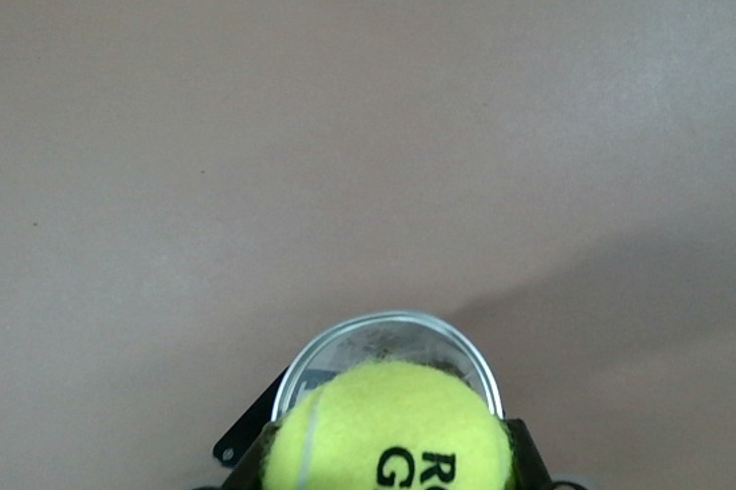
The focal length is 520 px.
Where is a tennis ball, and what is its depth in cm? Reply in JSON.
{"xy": [388, 475], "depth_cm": 11.1}
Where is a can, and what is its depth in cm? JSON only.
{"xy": [396, 335], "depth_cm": 17.4}
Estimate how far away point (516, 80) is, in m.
0.345
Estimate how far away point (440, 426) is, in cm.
11.9
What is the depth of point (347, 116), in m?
0.358
